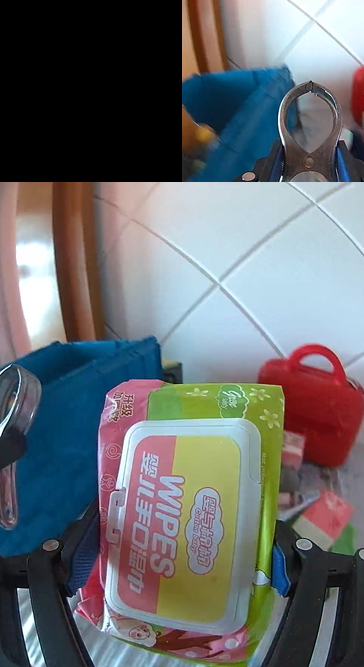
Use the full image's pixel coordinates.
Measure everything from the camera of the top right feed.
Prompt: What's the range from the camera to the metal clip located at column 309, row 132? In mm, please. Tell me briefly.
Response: 706 millimeters or so.

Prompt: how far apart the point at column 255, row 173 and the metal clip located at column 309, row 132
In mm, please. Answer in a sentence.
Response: It comes to 659 millimeters.

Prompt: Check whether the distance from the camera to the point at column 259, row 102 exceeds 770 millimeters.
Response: No

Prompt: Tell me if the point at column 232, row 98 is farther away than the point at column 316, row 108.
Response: No

